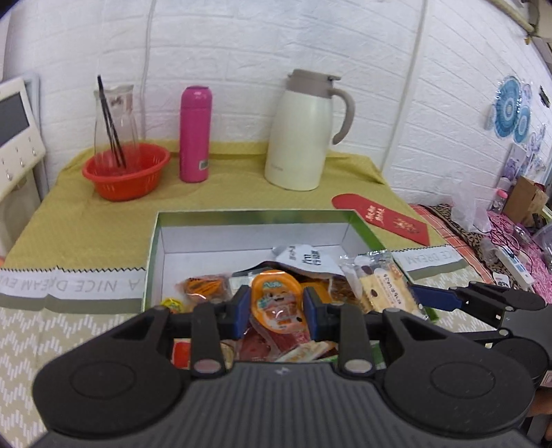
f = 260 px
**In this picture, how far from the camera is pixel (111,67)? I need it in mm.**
~371 mm

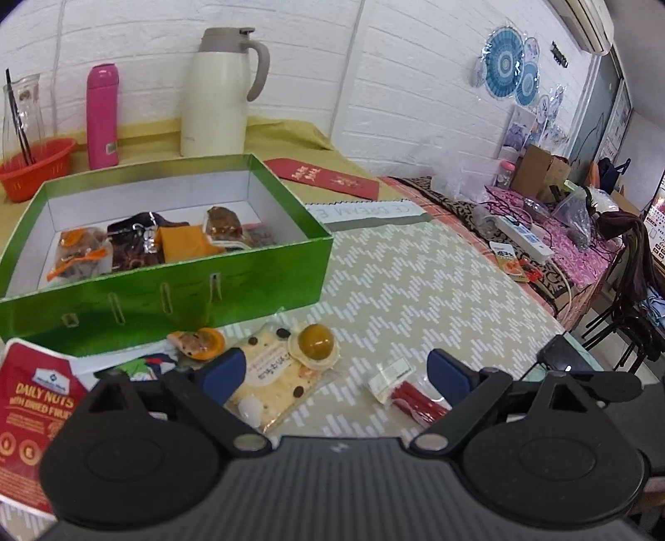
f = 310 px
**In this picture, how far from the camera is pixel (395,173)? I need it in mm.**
~947 mm

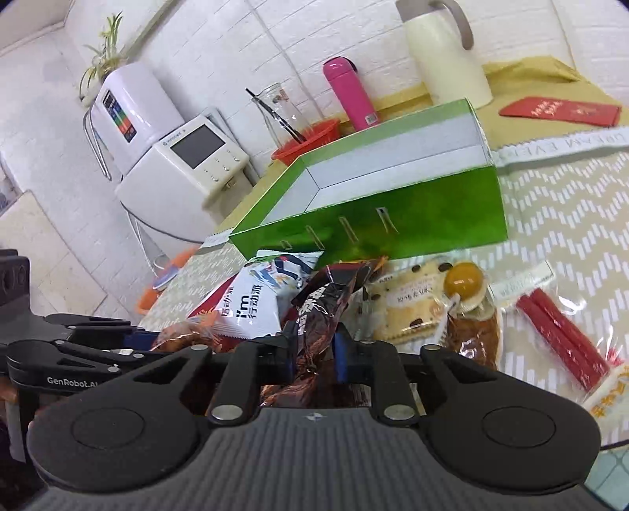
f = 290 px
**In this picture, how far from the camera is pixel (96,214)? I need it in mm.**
~878 mm

